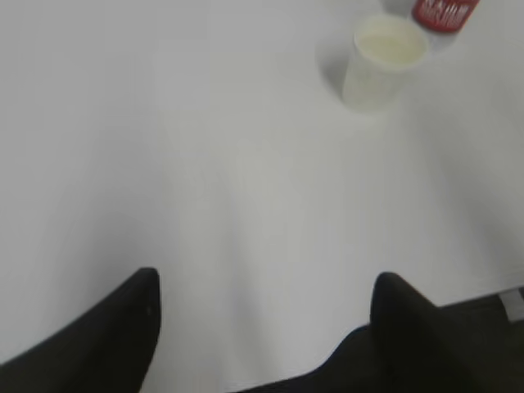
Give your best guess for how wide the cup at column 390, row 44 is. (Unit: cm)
5.7 cm.
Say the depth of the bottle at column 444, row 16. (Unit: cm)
45.9 cm.
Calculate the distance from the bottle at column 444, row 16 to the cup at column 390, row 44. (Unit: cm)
11.7 cm.
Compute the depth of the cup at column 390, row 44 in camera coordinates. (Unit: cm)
39.5 cm.
